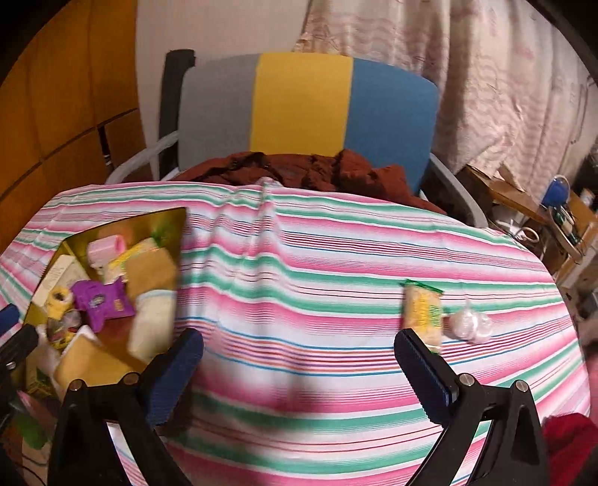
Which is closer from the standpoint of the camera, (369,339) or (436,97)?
(369,339)

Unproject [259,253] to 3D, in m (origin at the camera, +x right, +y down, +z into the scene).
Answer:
(-0.049, -0.011, 0.295)

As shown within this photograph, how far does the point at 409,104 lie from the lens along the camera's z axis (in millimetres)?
675

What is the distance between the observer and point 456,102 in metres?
0.603

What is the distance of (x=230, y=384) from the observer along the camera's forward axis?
0.617ft

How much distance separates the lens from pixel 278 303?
0.247 m

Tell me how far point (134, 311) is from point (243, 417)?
7.10 inches

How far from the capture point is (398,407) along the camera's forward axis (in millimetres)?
182

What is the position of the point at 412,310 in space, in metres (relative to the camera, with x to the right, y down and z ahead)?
(0.139, 0.059, 0.250)

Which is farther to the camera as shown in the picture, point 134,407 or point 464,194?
point 464,194

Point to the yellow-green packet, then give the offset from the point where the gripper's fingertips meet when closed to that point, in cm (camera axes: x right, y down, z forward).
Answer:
[420, 310], offset (14.8, 2.3, 11.8)

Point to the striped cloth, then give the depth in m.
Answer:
(299, 261), 0.310 m

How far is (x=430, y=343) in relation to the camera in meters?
0.215

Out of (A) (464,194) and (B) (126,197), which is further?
(A) (464,194)

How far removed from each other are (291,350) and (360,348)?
0.247 ft

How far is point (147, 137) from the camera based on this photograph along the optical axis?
112.4cm

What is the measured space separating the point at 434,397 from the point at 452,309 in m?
0.269

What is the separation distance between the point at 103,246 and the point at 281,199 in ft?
1.047

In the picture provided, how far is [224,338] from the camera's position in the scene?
221 millimetres
